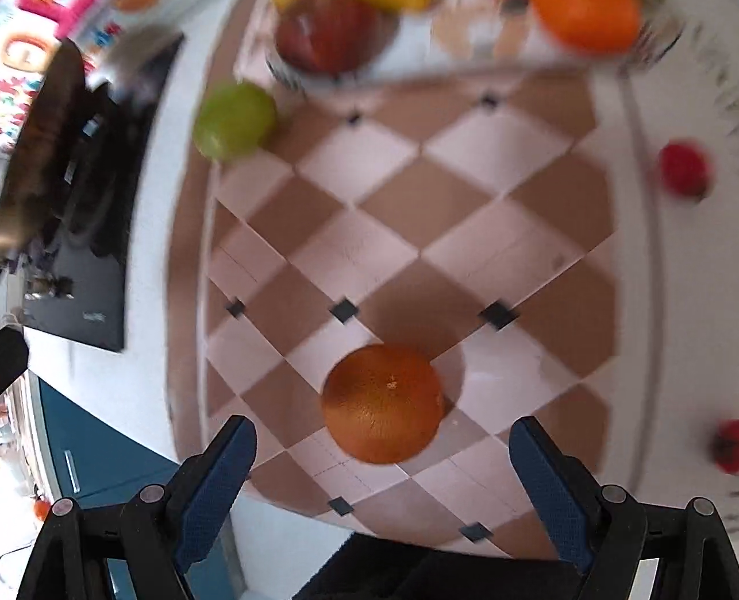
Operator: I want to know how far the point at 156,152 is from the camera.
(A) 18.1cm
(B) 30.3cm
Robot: B
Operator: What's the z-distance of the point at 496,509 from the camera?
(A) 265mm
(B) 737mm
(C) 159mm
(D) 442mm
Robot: C
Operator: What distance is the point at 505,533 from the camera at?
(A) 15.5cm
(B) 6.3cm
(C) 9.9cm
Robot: A
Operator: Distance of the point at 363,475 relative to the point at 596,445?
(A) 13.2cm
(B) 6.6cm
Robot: A
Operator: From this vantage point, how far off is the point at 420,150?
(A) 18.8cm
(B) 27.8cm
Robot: A
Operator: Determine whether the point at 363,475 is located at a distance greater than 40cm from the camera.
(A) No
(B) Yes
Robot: A
